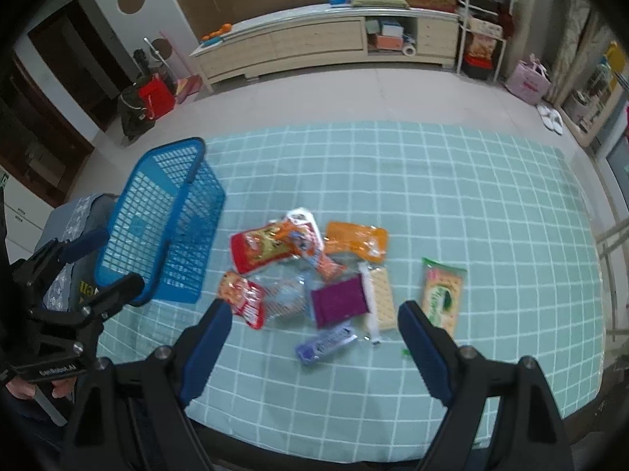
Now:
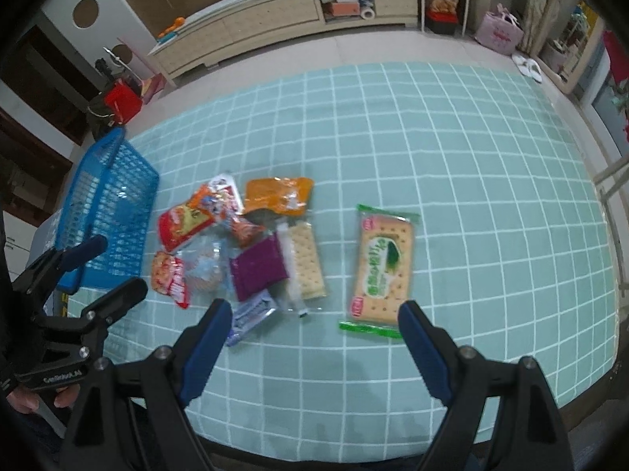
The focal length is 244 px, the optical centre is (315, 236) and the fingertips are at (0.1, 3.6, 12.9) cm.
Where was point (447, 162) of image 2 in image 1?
[489, 228]
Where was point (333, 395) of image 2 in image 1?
[390, 406]
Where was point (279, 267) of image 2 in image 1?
[361, 303]
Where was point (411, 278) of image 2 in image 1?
[457, 318]
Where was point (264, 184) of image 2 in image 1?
[345, 228]
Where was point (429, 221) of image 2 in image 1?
[473, 276]
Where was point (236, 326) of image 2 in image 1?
[317, 350]
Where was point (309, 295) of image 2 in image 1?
[383, 327]
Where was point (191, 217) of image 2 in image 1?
[271, 246]
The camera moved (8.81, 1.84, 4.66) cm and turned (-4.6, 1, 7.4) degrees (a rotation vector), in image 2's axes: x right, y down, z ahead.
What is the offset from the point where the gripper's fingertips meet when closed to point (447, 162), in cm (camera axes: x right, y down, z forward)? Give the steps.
Same point in image 1: (489, 228)
Lens distortion: too large to triangulate
Estimated depth ≈ 23.4 cm
Right of the camera ≈ 14.8 cm
Down from the camera ≈ -8.2 cm
From the fingertips = (right, down, depth) − fingertips = (14.8, -8.2, 23.4) − (0.1, 3.6, 12.9) = (14.7, -11.8, 10.5) cm
Would closing now pinch that exact spot? no
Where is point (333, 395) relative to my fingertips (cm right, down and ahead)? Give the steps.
Same point in image 1: (390, 406)
Lens distortion: too large to triangulate
Estimated depth ≈ 18.6 cm
Right of the camera ≈ 1.6 cm
Down from the camera ≈ 14.4 cm
From the fingertips = (right, down, depth) − fingertips = (1.6, 14.4, 18.6) − (0.1, 3.6, 12.9) = (1.5, 10.8, 5.7) cm
Would closing now pinch that exact spot? no
